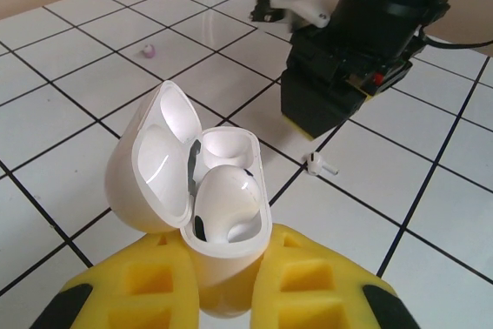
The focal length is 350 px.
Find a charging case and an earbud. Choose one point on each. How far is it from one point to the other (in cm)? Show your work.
Charging case: at (163, 155), depth ≈ 8.4 cm
Earbud: at (229, 193), depth ≈ 8.0 cm
Gap across the image ≈ 1.8 cm
Depth gap = 8.4 − 8.0 = 0.4 cm
Straight-line distance = √(gap across the image² + depth gap²) = √(1.8² + 0.4²) = 1.8 cm
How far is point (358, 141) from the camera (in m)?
0.372
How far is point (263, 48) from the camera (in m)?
0.506
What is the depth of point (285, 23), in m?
0.286
